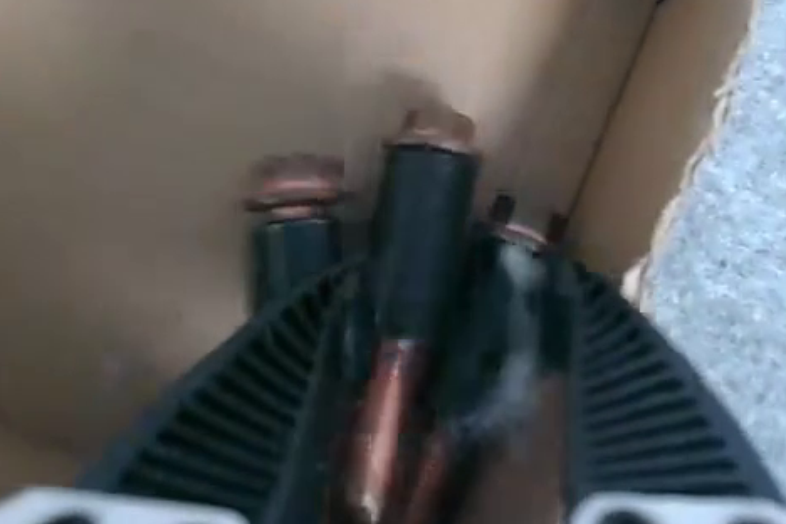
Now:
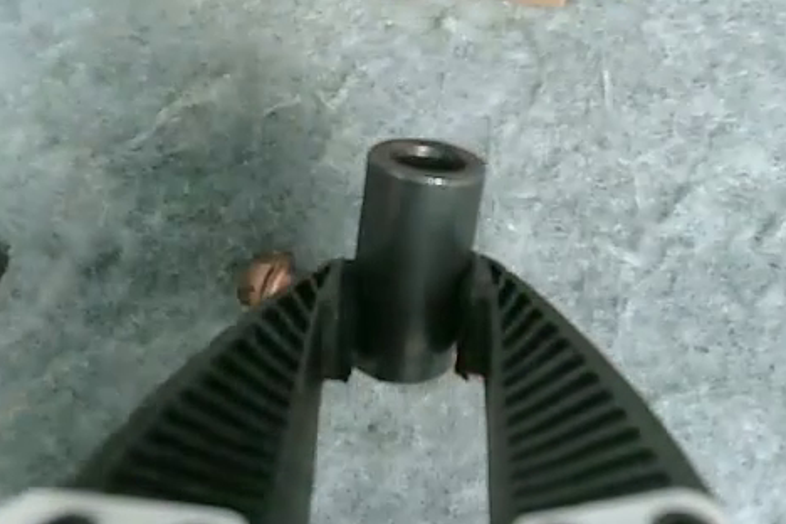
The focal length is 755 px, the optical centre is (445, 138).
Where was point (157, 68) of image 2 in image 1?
out of view
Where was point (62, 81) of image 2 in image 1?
out of view
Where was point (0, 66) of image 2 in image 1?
out of view
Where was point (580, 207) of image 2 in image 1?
out of view
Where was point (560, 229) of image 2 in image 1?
out of view
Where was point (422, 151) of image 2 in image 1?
out of view
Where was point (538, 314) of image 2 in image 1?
on the gripper
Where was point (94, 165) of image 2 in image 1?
out of view
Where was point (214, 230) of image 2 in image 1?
out of view
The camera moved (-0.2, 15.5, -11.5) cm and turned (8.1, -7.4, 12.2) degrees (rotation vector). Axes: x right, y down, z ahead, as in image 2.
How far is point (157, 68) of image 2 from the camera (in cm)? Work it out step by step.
Match in image 1: out of view, so can't triangulate
Depth: about 24.8 cm
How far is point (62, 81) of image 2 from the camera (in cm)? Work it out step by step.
Match in image 1: out of view, so can't triangulate
Depth: about 24.8 cm
